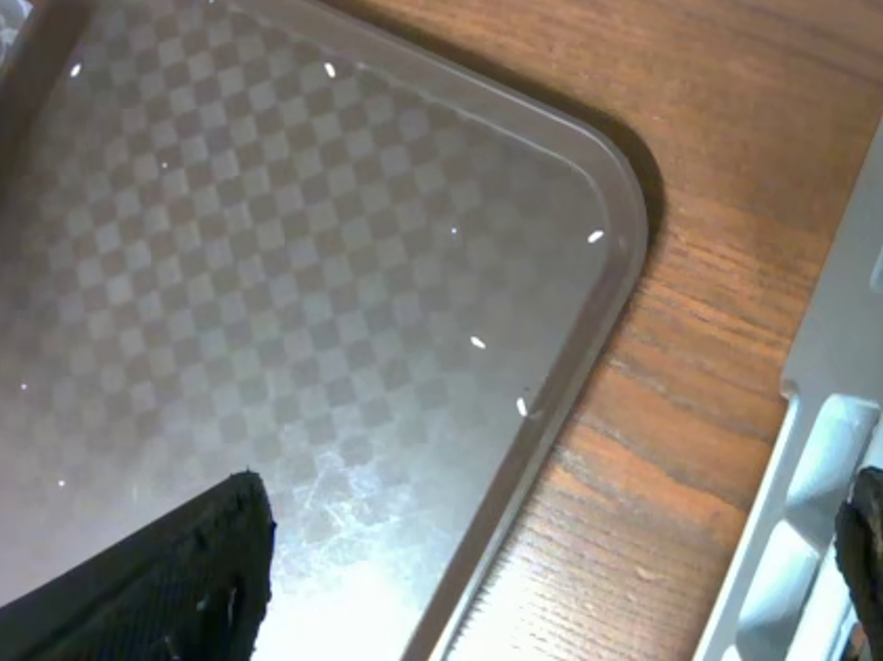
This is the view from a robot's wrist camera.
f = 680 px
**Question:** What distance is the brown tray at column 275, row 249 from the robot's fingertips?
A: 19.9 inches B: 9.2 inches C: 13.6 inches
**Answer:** B

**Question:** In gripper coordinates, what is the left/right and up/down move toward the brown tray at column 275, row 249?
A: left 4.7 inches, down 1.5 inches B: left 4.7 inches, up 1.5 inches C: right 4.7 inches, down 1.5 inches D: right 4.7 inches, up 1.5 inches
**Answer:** A

